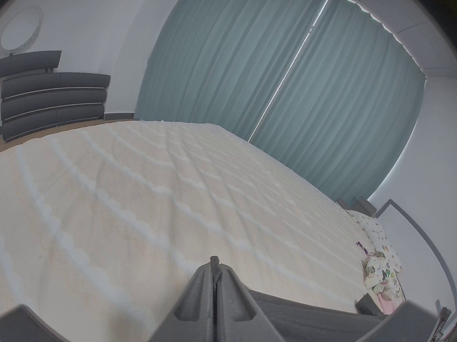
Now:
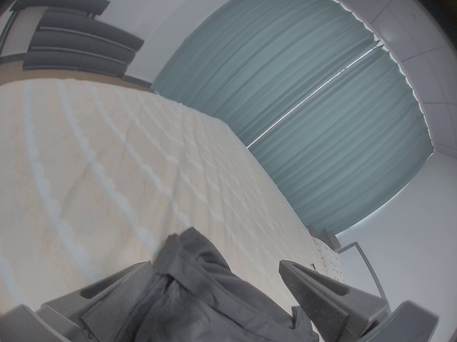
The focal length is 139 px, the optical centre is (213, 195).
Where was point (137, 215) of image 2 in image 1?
[126, 292]
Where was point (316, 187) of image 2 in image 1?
[331, 158]
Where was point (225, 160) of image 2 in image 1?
[230, 164]
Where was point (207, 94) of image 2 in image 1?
[190, 104]
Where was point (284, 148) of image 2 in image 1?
[285, 129]
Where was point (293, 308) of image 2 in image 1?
[356, 309]
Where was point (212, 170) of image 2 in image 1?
[217, 183]
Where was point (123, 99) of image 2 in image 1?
[92, 139]
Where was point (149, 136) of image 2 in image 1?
[127, 170]
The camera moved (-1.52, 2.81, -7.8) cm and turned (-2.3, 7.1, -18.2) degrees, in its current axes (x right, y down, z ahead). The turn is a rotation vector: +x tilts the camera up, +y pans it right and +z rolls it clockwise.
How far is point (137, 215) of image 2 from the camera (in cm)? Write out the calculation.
Match in image 1: (126, 292)
Lens distortion: too large to triangulate
Depth ≈ 16.8 cm
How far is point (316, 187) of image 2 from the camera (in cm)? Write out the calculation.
Match in image 1: (331, 158)
Lens distortion: too large to triangulate
Depth ≈ 144.7 cm
